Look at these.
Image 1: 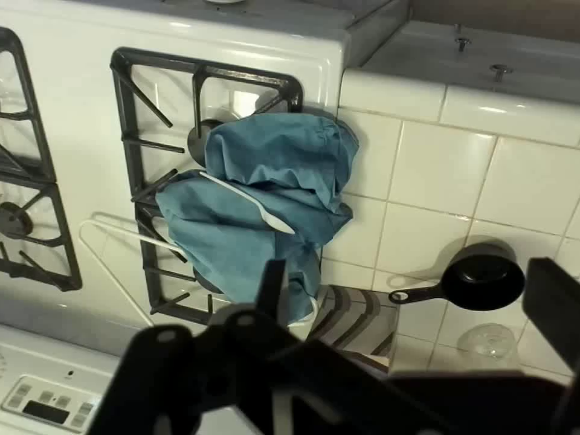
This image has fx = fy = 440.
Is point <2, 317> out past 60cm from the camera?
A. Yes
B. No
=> A
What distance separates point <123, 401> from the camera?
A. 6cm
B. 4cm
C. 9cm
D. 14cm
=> C
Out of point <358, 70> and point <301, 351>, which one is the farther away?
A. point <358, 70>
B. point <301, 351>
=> A
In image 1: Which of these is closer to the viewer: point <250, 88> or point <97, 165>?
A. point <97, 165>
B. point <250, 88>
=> B
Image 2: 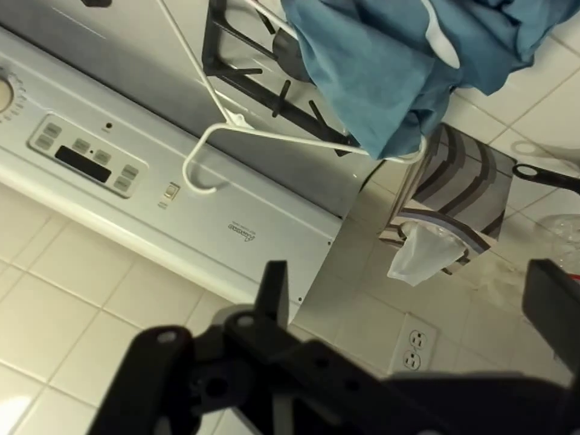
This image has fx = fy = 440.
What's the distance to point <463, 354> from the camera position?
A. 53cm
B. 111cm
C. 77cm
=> C
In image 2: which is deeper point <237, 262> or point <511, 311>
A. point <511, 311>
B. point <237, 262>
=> A
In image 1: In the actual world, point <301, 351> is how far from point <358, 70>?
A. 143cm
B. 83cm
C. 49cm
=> C
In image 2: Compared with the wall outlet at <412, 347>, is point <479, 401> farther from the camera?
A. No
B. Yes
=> A
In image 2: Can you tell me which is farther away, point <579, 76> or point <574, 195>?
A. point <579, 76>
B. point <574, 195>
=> B
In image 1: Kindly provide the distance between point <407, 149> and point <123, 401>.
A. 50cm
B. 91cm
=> A
